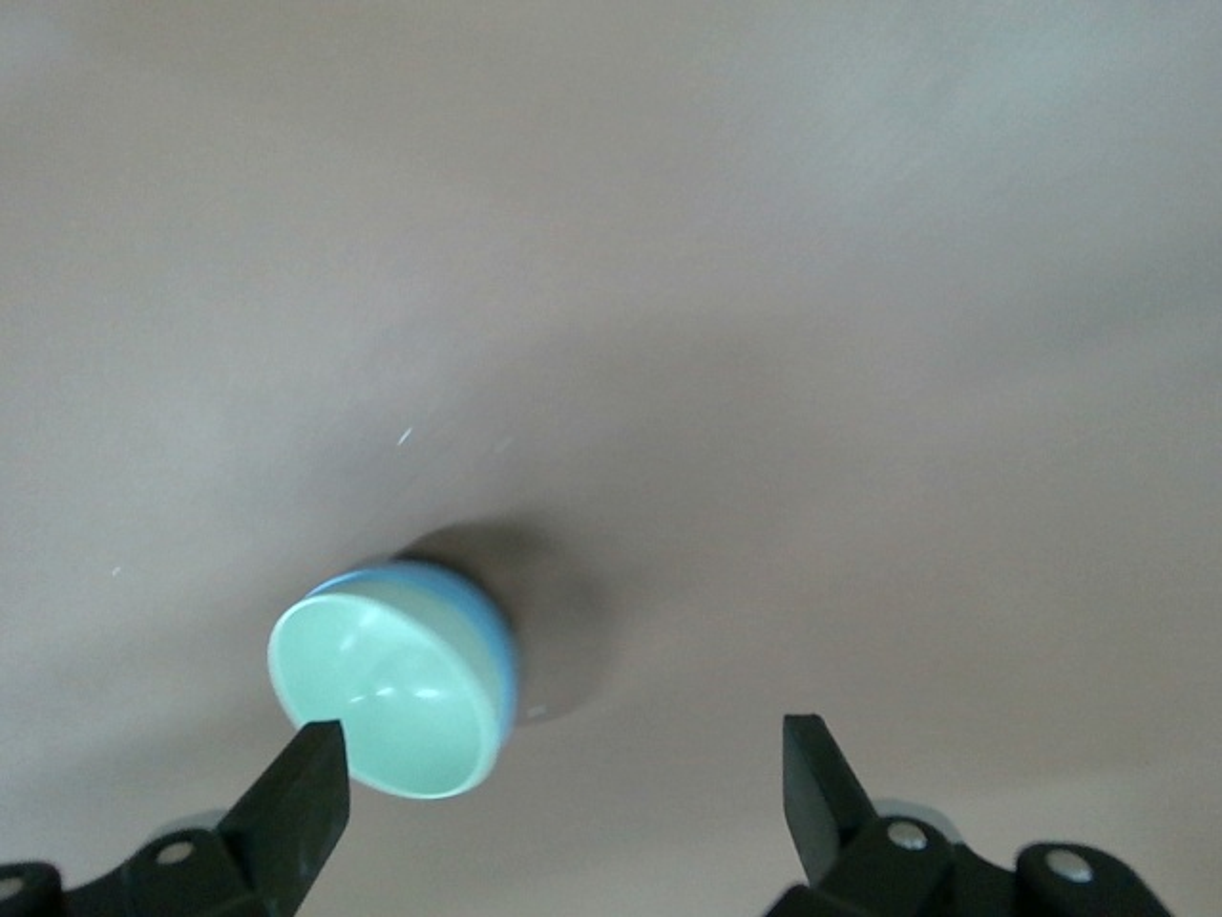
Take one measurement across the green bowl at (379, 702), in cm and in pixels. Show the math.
True size ≈ 13.0 cm
Edge pixels: (313, 589), (497, 756)
Apparent size = √((497 − 313)² + (756 − 589)²) = 248 px
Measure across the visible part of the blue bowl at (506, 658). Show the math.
True size ≈ 13.0 cm
Edge pixels: (313, 589), (497, 755)
Apparent size = √((497 − 313)² + (755 − 589)²) = 248 px
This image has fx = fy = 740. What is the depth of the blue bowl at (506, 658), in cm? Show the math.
Depth = focal length × true size / apparent size = 740 × 13.0 / 248 = 38.8 cm
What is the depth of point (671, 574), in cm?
41.4
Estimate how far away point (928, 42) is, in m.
0.317
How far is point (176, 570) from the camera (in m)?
0.478
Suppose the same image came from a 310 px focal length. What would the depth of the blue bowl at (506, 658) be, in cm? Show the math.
Depth = focal length × true size / apparent size = 310 × 13.0 / 248 = 16.2 cm
